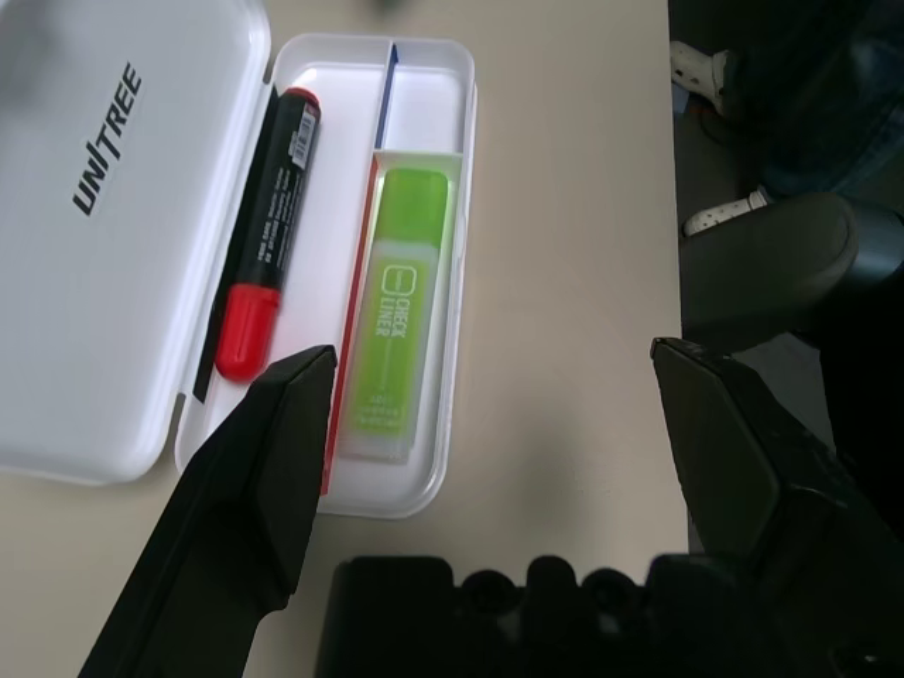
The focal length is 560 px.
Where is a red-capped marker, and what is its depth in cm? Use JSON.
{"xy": [252, 304], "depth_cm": 19.5}
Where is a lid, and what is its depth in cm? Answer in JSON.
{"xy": [130, 98], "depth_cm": 17.8}
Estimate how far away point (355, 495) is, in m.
0.182
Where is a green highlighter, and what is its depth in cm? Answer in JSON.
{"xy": [382, 406], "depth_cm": 18.4}
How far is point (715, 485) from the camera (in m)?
0.094
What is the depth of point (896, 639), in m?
0.061
